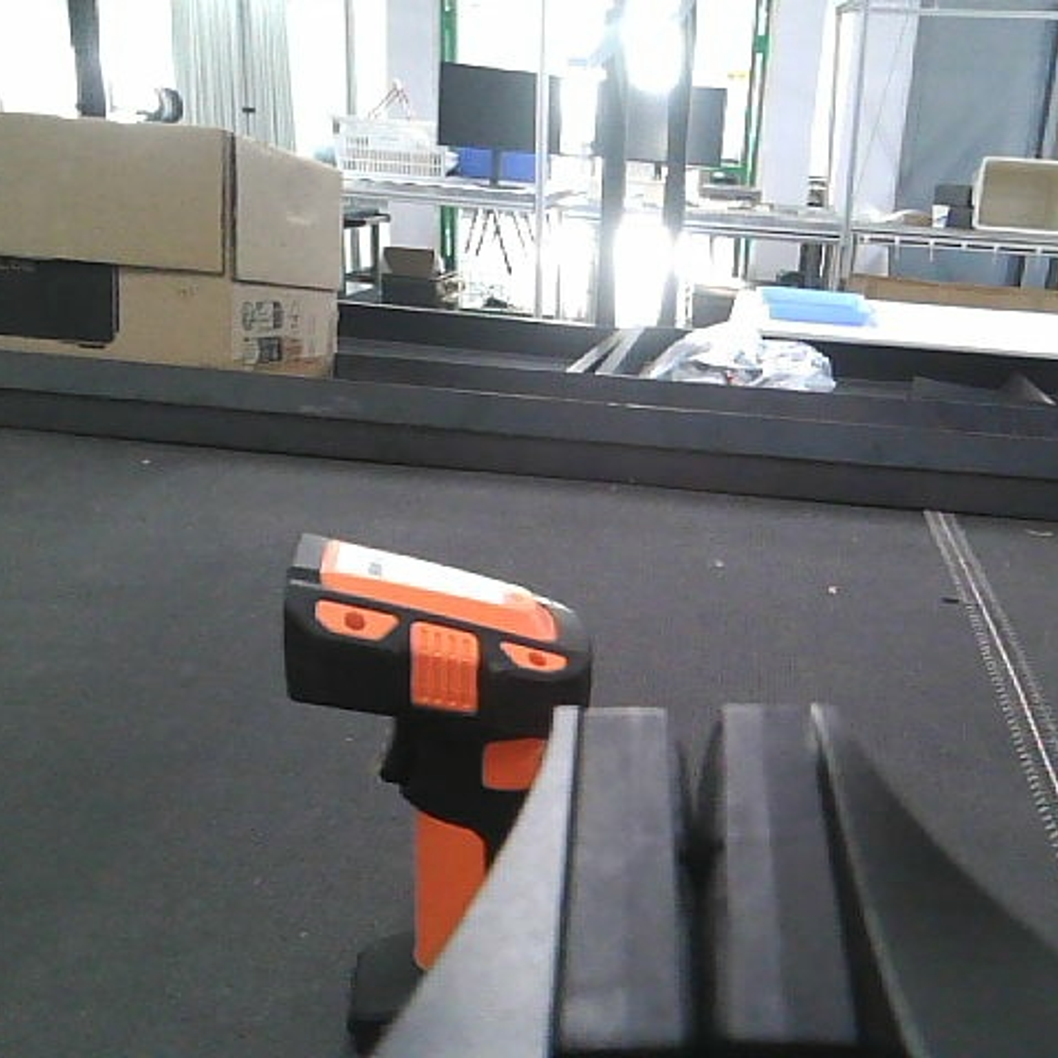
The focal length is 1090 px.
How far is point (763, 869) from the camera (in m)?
0.090
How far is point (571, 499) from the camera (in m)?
0.986
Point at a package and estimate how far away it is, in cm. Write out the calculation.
Location: (166, 243)
Opposite edges: (151, 360), (168, 127)
Apparent span = √((168 − 151)² + (360 − 127)²) = 234 px
Real span ≈ 21.8 cm
Distance from the camera = focal length × real span / apparent span = 1090 × 21.8 / 234 = 101.5 cm
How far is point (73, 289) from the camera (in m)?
1.053
